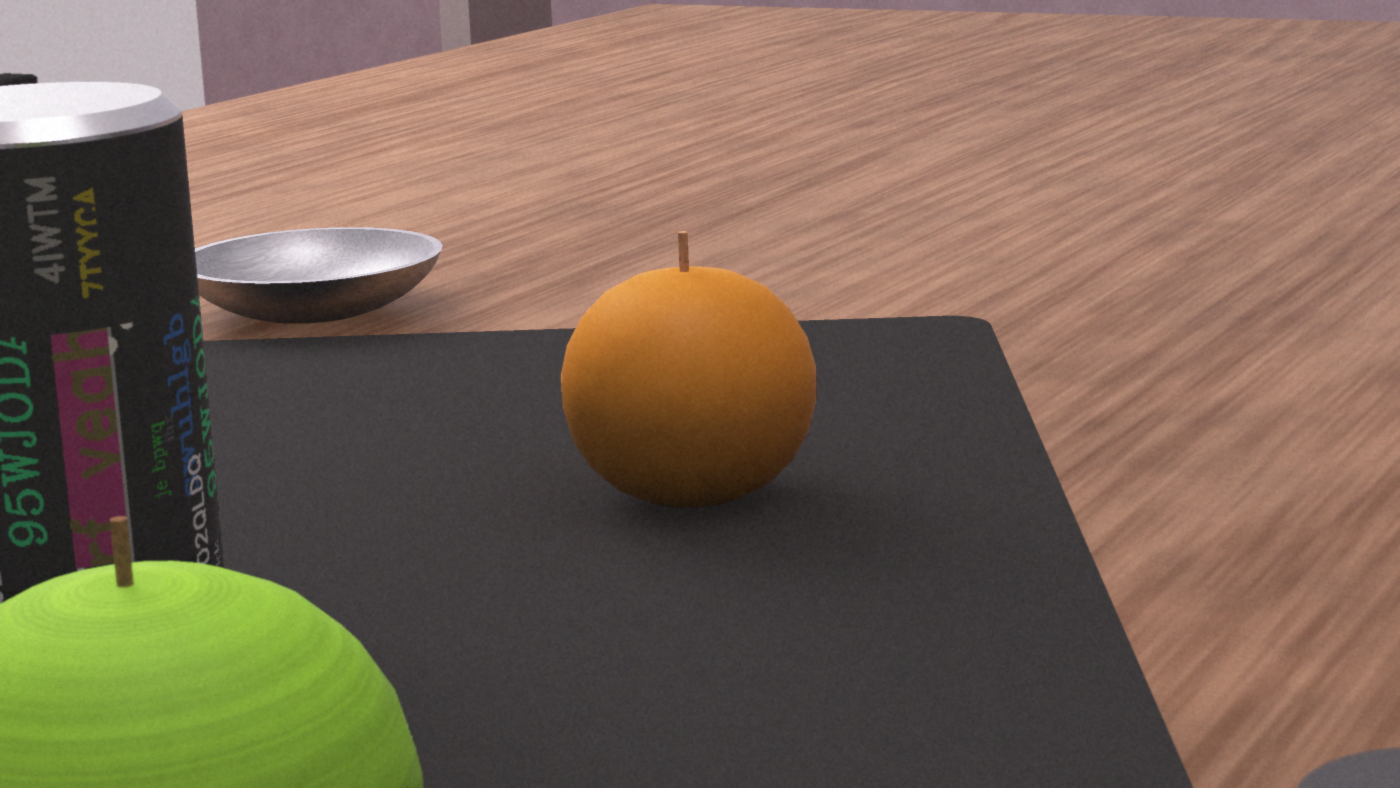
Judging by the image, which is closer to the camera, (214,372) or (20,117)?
(20,117)

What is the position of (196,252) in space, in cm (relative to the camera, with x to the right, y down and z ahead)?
(-17.9, -5.0, 88.6)

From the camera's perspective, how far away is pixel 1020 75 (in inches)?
54.22

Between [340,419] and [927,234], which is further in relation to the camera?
[927,234]

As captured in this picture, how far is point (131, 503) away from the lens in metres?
0.536

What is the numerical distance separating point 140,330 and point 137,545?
47 millimetres

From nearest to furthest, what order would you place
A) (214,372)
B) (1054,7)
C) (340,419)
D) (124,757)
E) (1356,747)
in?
(124,757) < (1356,747) < (340,419) < (214,372) < (1054,7)

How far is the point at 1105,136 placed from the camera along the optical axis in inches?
46.15

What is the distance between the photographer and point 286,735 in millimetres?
349

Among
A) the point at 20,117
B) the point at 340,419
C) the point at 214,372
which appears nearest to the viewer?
the point at 20,117

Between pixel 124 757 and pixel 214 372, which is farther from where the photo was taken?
pixel 214 372

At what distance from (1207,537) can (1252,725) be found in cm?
11.7

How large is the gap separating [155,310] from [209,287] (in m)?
0.314

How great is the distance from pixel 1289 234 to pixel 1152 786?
0.514m

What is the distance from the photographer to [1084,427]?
70.1cm

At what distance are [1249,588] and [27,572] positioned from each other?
0.894ft

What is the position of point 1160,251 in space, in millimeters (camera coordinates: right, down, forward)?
(171, -53, 922)

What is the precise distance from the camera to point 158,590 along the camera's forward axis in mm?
364

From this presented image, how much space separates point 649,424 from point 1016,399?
159mm

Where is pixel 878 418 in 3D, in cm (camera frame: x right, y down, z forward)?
(5.2, 0.7, 71.7)

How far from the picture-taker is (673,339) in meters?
0.612

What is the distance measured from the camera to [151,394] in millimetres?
535

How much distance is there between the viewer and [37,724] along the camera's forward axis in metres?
0.342
